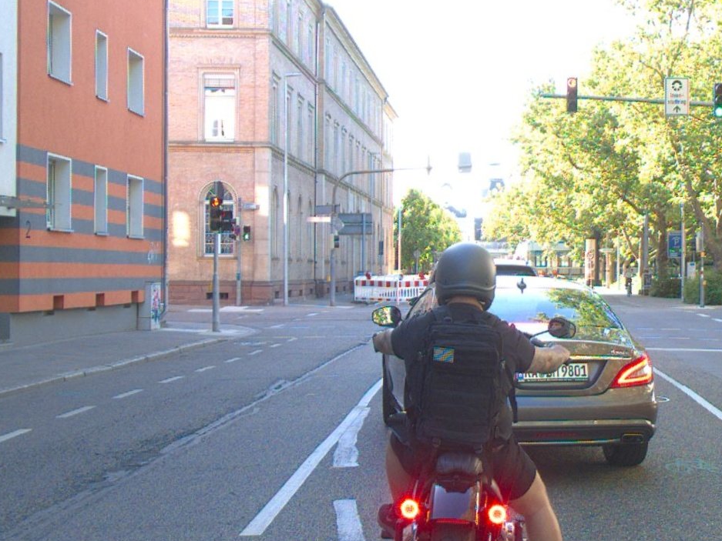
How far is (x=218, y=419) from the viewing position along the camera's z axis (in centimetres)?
1343

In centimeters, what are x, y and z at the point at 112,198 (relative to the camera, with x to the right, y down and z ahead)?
(-533, -149, 2795)

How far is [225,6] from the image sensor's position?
184 ft

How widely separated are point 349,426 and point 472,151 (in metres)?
40.2

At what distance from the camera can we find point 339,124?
6725 centimetres

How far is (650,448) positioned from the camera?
9352mm

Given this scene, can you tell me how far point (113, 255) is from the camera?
1099 inches

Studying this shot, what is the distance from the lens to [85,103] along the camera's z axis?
86.0 feet

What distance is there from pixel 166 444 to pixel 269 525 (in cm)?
412

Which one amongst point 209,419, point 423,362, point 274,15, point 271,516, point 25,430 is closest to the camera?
point 423,362

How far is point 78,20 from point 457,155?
90.8 ft

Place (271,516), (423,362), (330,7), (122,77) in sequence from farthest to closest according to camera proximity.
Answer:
(330,7) > (122,77) > (271,516) > (423,362)

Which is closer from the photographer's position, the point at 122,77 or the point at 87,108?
the point at 87,108

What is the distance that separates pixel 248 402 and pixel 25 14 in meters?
10.8

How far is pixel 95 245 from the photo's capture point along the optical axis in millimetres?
26781

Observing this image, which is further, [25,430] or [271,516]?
[25,430]

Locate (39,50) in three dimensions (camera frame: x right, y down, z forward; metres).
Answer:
(-5.80, -3.83, 23.61)

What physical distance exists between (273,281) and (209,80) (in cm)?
782

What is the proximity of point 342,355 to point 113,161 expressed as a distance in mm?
8161

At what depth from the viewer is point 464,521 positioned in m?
4.55

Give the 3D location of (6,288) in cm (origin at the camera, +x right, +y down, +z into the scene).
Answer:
(-617, 30, 2285)

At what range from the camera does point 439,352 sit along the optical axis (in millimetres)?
4946

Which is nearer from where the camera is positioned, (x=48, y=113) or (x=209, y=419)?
(x=209, y=419)
